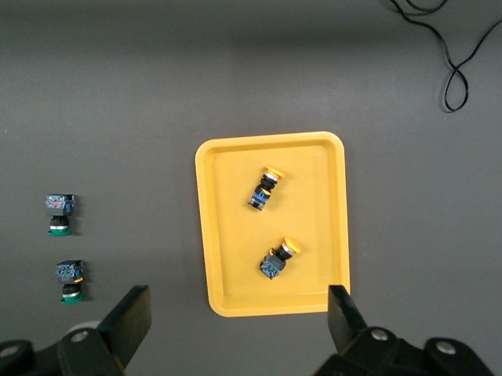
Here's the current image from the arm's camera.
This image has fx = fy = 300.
How wide should I open the fingers to get around the yellow tray?
Answer:
26.5cm
Tell me how far into the scene the yellow tray sits, measured from the camera.
Answer:
57.4cm
